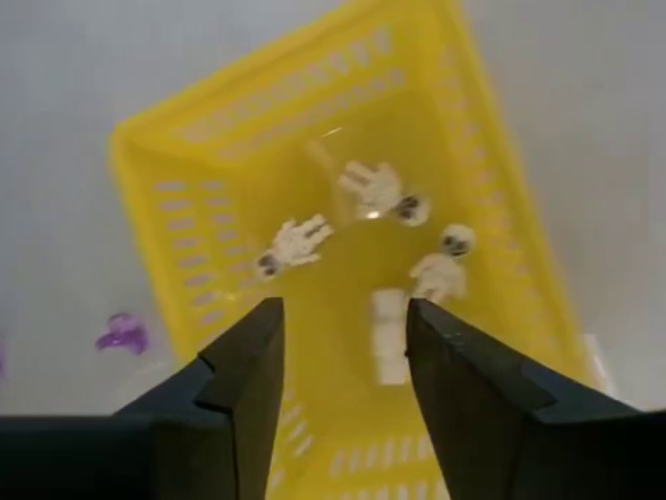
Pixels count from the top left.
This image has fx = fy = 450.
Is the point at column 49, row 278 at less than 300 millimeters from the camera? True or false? True.
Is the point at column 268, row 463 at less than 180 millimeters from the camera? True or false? True.
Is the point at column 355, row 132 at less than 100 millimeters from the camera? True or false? False.
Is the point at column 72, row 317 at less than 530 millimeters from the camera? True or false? True.
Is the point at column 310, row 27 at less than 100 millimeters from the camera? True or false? False.
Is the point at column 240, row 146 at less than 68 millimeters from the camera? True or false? False.
